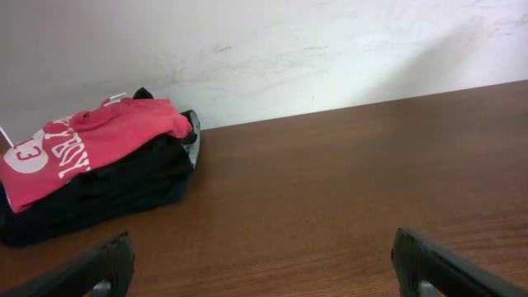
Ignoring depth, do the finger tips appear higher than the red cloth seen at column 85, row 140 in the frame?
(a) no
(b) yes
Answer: (a)
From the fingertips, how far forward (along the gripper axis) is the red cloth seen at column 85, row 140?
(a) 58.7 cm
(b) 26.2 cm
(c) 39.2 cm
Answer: (b)
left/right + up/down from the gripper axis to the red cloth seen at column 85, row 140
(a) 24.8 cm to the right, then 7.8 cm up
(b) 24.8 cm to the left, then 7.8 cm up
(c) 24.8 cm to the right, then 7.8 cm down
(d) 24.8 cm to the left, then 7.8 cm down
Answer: (d)
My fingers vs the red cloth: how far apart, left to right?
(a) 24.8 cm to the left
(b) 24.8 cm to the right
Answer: (a)
